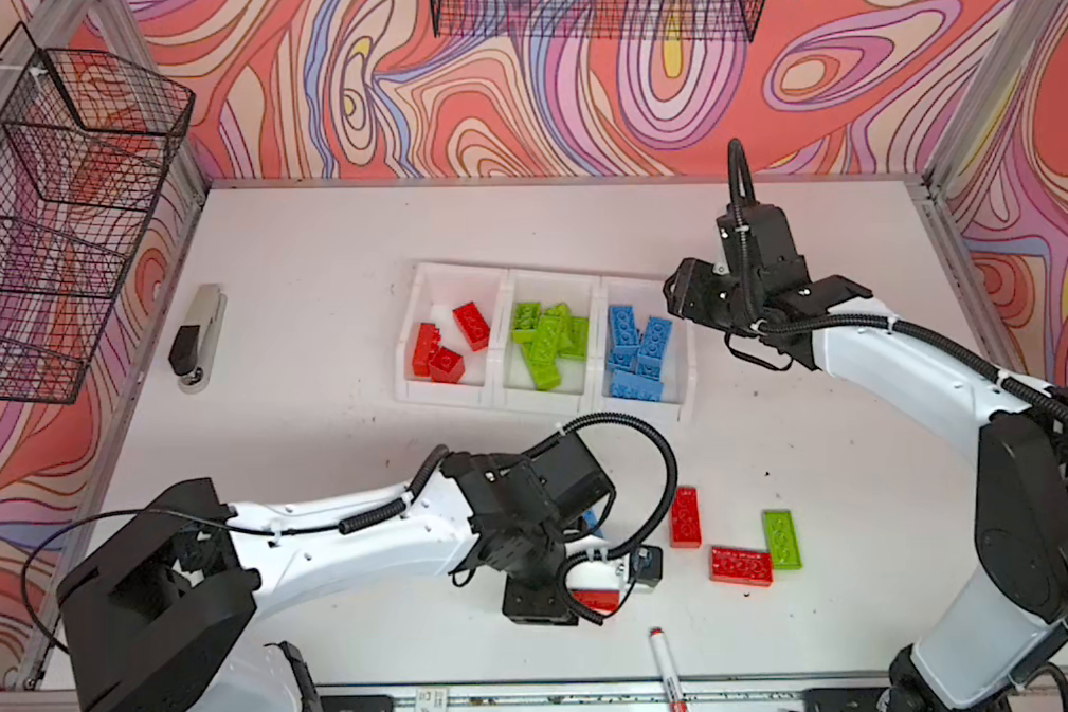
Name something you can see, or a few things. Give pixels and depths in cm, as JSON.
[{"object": "black grey stapler", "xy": [192, 352], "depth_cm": 99.0}]
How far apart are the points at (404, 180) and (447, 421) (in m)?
0.458
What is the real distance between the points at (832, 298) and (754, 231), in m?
0.095
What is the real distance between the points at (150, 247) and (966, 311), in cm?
119.0
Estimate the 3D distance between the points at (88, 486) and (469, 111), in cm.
71.3
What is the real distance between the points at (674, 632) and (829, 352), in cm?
37.0
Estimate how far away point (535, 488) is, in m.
0.649
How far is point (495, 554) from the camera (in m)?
0.599
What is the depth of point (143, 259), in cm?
111.8
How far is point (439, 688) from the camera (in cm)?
77.3
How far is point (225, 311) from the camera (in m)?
1.077
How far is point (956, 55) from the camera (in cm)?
111.8
